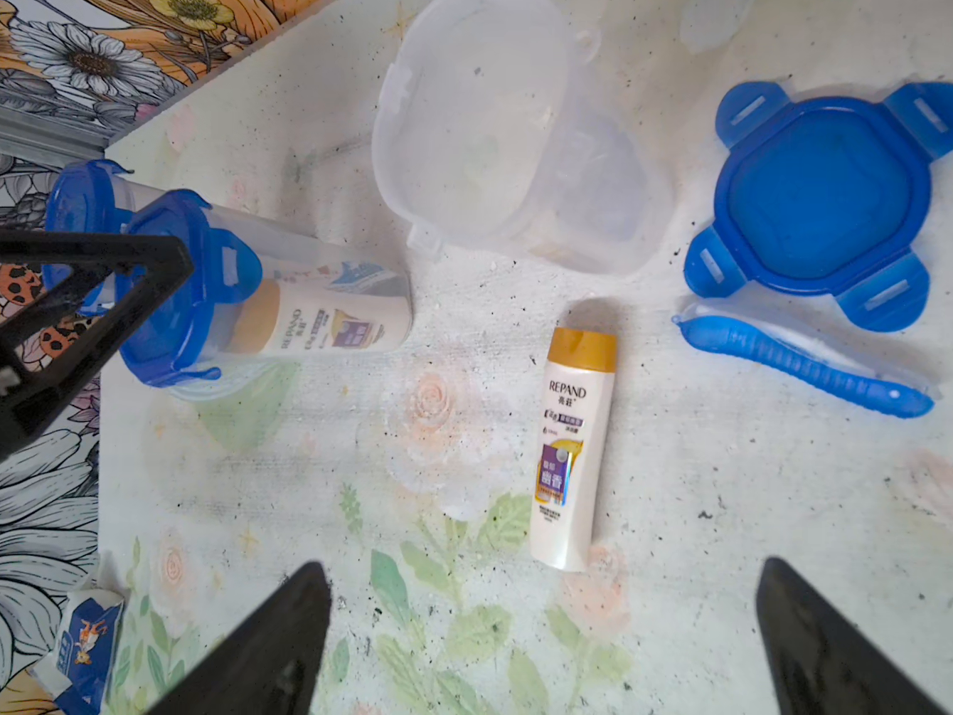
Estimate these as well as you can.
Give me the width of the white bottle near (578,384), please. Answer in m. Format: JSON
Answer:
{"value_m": 0.035}
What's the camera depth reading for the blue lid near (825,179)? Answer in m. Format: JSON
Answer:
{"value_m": 0.224}
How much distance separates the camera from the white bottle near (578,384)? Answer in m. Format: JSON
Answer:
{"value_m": 0.258}
